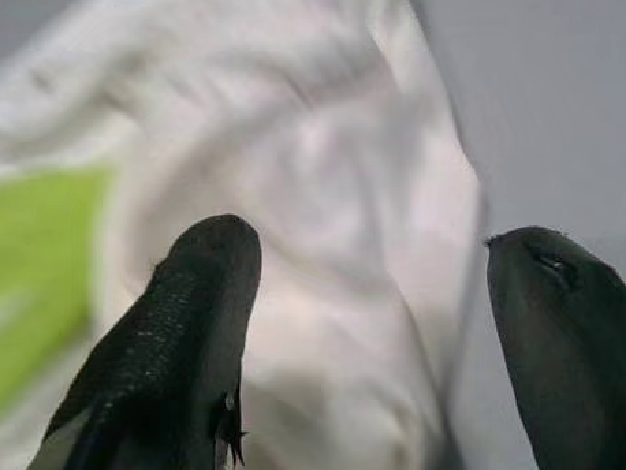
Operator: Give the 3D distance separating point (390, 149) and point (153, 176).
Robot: Roughly 7.5 cm.
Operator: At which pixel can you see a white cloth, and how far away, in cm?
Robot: (295, 219), 16.0 cm
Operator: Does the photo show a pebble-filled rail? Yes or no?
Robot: No.
